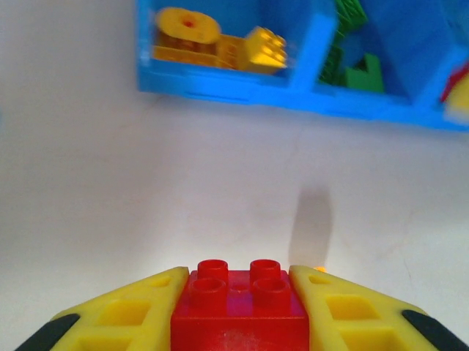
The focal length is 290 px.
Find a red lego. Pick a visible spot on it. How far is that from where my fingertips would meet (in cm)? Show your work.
Where the fingertips would meet: pixel (239, 282), depth ≈ 9.4 cm
Red lego: pixel (229, 310), depth ≈ 7.0 cm
Forward = object depth - fingertip depth = 7.0 - 9.4 = -2.4 cm
Right of the fingertips ≈ -0.3 cm
Down from the fingertips ≈ -0.2 cm
Total distance = sqrt(forward^2 + right^2 + down^2) = sqrt((-2.4)^2 + (-0.3)^2 + (-0.2)^2) = 2.4 cm
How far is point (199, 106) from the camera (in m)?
0.31
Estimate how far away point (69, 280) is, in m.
0.23
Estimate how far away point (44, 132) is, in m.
0.26
